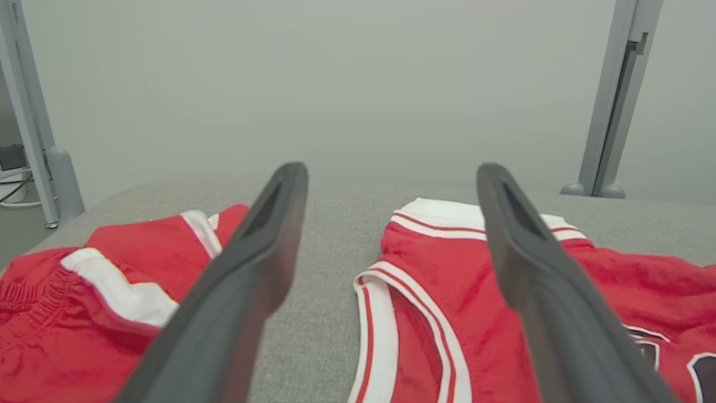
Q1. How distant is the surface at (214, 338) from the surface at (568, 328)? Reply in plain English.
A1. The distance of the surface at (568, 328) from the surface at (214, 338) is about 5.2 cm.

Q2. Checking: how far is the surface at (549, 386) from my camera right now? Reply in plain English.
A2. Along the camera's viewing axis, the surface at (549, 386) is 6.8 cm out.

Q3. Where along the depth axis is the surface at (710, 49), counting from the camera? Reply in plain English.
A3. Seen from the camera, the surface at (710, 49) lies at a depth of 60.0 cm.

